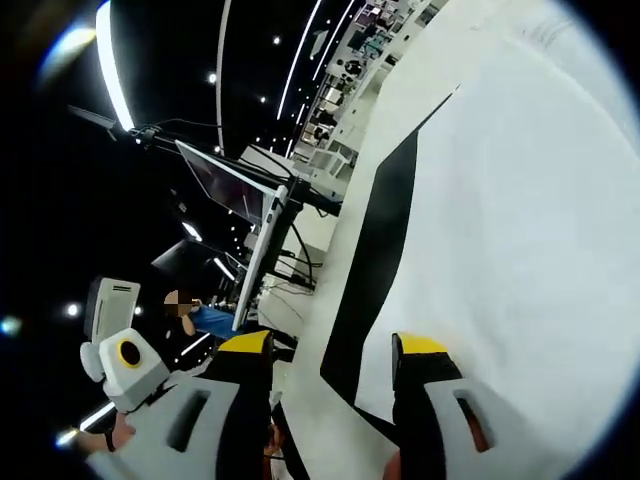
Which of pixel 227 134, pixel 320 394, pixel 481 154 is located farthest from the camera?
pixel 227 134

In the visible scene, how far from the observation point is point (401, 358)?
0.253ft

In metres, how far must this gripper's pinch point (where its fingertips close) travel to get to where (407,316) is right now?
0.051

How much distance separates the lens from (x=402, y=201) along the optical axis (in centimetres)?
20.7

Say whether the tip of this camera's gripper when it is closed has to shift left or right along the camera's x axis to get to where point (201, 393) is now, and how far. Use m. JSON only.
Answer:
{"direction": "left", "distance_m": 0.047}

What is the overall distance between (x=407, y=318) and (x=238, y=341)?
10.5 cm

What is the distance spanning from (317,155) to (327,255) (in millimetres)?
2903

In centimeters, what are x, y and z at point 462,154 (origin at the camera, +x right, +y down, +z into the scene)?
(10.3, -7.0, 12.8)

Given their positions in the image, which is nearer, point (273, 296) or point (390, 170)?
point (390, 170)

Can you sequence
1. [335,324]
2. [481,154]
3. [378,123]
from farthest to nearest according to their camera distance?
1. [378,123]
2. [335,324]
3. [481,154]

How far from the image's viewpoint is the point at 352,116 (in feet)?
6.991

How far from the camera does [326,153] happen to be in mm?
2882

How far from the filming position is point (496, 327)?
64 millimetres

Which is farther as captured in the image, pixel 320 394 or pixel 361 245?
pixel 361 245

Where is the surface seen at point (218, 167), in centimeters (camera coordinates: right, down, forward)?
(-20.4, -14.4, 33.6)

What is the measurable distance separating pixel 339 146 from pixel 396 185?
288.3 centimetres

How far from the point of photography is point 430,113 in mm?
209

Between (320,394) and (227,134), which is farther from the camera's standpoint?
(227,134)

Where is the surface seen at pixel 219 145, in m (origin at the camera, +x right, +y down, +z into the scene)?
(-2.044, -1.869, 3.276)

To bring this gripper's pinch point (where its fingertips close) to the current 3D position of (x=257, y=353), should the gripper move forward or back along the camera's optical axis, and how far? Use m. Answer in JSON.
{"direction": "back", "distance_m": 0.046}

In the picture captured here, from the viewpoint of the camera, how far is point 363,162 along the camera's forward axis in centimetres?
45.1

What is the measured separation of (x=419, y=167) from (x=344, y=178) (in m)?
3.153

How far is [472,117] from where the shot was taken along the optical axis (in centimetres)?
12.1

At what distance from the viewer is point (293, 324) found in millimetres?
1665

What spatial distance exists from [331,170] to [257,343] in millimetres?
3243

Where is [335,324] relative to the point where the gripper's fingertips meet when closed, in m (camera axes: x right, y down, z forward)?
(0.005, 0.033, 0.116)

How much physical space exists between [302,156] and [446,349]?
5456mm
